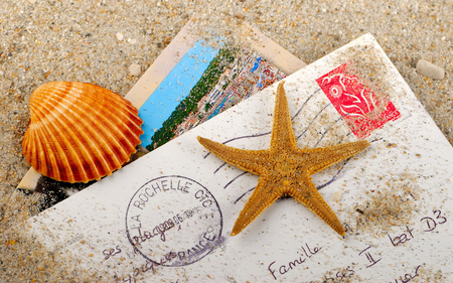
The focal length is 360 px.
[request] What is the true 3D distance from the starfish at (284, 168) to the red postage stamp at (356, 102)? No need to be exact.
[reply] 39 millimeters
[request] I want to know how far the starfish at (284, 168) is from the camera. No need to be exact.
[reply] 121 millimeters
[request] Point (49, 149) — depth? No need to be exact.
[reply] 125 millimeters
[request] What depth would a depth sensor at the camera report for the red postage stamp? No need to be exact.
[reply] 133 millimeters
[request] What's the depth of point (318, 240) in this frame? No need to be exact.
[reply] 127 millimeters
